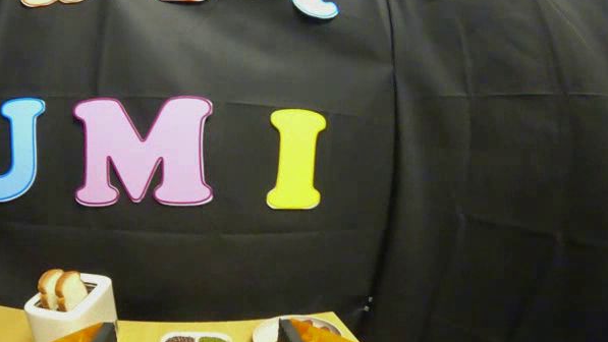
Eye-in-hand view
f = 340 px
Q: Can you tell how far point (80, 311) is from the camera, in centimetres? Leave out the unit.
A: 42.2
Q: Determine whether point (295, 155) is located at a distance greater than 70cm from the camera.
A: Yes
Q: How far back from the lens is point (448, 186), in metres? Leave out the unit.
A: 0.951
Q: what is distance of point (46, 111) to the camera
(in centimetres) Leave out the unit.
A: 62.5
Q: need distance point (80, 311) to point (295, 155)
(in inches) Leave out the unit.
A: 27.9
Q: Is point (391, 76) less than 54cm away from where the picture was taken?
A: No
